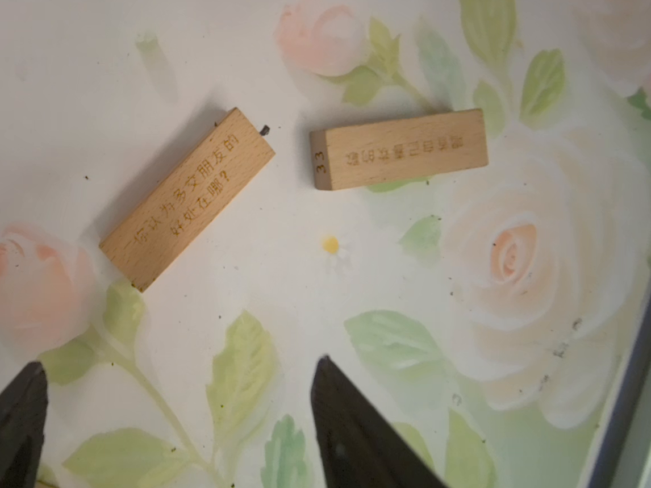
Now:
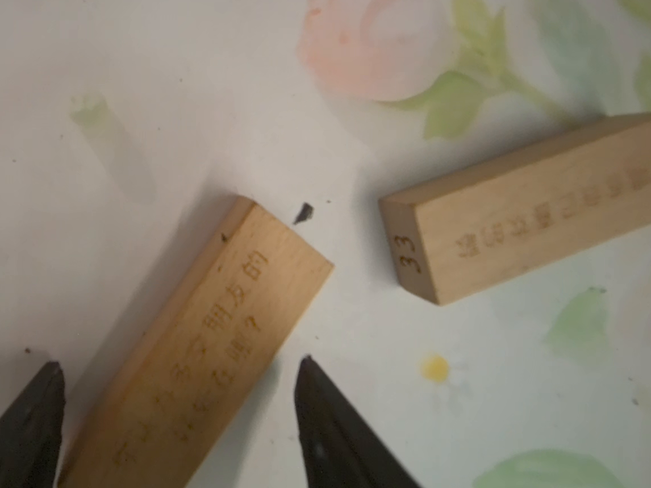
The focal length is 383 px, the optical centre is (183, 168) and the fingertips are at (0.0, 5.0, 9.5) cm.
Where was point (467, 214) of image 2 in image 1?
[355, 140]
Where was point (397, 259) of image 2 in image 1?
[315, 168]
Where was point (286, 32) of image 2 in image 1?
[268, 22]
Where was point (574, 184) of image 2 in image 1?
[418, 137]
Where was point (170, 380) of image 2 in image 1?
[173, 197]
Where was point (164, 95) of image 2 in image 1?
[192, 42]
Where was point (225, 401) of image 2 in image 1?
[202, 217]
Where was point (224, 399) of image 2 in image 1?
[201, 215]
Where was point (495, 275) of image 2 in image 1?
[366, 179]
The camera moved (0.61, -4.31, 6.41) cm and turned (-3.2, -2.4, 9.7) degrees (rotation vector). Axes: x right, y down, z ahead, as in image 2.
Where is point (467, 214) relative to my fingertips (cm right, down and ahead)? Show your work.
In image 1: (355, 140)
Lens distortion: small
With the camera's turn undone = (355, 140) rotated by (3.2, 2.4, -9.7) degrees = (367, 87)
Disparity in y = 87 - 214 = -127 px
Pixels from centre = 87 - 168 = -81 px
Depth = (focal length * move down - pixels from centre * move ahead) / disparity = (383 * (-4.31) - (-81) * 6.41) / (-127) = (-1650.73 - (-519.21)) / (-127) = -1131.52 / (-127) = 8.9 cm
Right of the camera = (x - centre x) * depth / focal length = (467 - 183) * 8.9 / 383 = 6.6 cm
Down from the camera = (y - centre y) * depth / focal length = (214 - 168) * 8.9 / 383 = 1.1 cm
Offset = (right, down, depth) - fingertips = (6.6, 1.1, 8.9) - (0.0, 5.0, 9.5) = (6.6, -3.9, -0.6) cm
Is that point where the fingertips would close? no
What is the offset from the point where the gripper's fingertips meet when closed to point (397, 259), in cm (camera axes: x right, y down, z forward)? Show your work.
In image 1: (315, 168)
Lens distortion: small
With the camera's turn undone = (315, 168) rotated by (3.2, 2.4, -9.7) degrees = (330, 122)
Disparity in y = 122 - 259 = -137 px
Pixels from centre = 122 - 168 = -46 px
Depth = (focal length * move down - pixels from centre * move ahead) / disparity = (383 * (-4.31) - (-46) * 6.41) / (-137) = (-1650.73 - (-294.86)) / (-137) = -1355.87 / (-137) = 9.9 cm
Right of the camera: about 5.6 cm
Down from the camera: about 2.2 cm
Offset = (right, down, depth) - fingertips = (5.6, 2.2, 9.9) - (0.0, 5.0, 9.5) = (5.6, -2.8, 0.4) cm
Is that point where the fingertips would close? no
